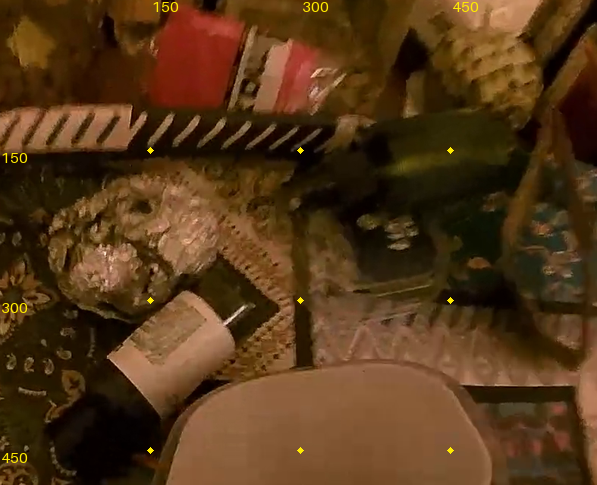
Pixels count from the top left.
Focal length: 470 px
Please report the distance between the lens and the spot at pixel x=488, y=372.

176 mm

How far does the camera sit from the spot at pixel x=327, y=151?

203 mm

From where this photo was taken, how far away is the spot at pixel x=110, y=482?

129 mm

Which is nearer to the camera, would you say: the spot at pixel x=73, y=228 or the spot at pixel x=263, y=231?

The spot at pixel x=73, y=228

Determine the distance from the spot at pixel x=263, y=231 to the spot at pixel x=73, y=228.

79 mm

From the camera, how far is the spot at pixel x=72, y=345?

156 mm

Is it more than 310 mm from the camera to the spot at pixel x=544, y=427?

No

